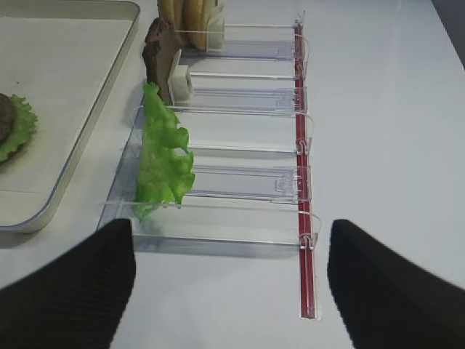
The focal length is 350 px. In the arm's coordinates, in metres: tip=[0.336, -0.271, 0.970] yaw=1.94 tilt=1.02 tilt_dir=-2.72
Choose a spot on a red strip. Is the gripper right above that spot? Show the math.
Red strip: pixel (307, 294)
Spot straight below the gripper: below the image
Error right in the image ≈ 0.045 m
Error up in the image ≈ 0.041 m
Image right, in the arm's axes = (cos(yaw), sin(yaw)) = (cos(1.94), sin(1.94)) = (-0.361, 0.933)
Image up, in the arm's axes = (-sin(yaw), cos(yaw)) = (-0.933, -0.361)
Move = error right × image right + error up × image up = 0.045 × (-0.361, 0.933) + 0.041 × (-0.933, -0.361) = (-0.054, 0.027) m
Goal = tip + move = (0.336, -0.271) + (-0.054, 0.027) = (0.282, -0.244) m
Length of the move = √((-0.054)² + 0.027²) = 0.060 m
Lined up (within 0.02 m)? 0.060 ≥ 0.02, so no
